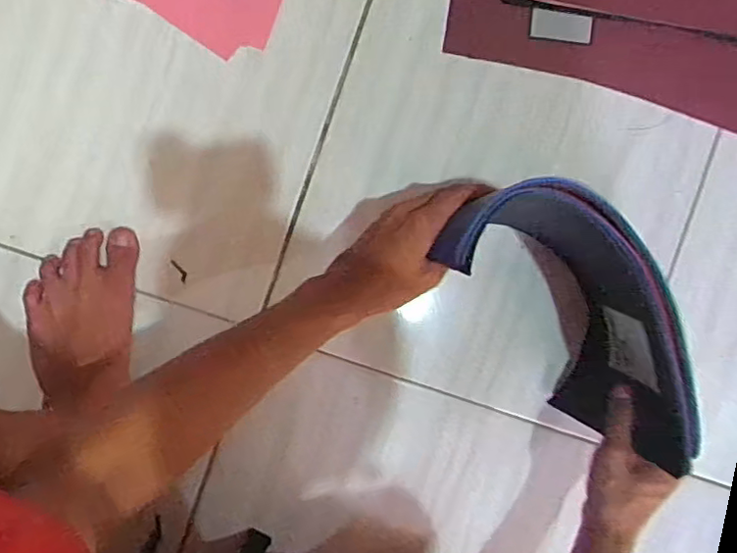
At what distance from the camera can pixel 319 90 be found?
2.045 feet

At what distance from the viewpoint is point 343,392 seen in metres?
0.628

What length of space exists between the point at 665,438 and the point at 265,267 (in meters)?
0.395

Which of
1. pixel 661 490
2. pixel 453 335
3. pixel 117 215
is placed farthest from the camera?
pixel 453 335

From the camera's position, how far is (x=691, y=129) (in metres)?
0.574

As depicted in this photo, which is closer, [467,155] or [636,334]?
[636,334]

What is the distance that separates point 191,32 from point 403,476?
0.496 m

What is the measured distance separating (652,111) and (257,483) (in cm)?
53.9

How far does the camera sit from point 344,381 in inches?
24.79

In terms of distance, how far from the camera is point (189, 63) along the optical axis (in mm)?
610

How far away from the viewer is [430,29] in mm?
626

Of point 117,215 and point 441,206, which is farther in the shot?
point 117,215

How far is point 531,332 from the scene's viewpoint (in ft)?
2.069

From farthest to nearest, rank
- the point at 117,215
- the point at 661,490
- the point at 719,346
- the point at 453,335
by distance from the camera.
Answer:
the point at 719,346, the point at 453,335, the point at 117,215, the point at 661,490

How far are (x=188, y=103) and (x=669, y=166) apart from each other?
0.498m

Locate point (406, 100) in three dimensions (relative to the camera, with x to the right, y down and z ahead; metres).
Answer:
(0.039, -0.183, 0.637)

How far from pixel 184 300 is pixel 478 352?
1.027ft

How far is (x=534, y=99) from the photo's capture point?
62.1 centimetres

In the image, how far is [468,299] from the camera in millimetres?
657

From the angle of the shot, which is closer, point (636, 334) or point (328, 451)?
point (636, 334)

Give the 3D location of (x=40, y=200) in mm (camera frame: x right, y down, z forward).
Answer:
(-321, -74, 599)

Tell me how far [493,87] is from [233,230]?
30.4cm

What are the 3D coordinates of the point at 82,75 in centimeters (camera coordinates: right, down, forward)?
(-28.1, -19.7, 60.2)
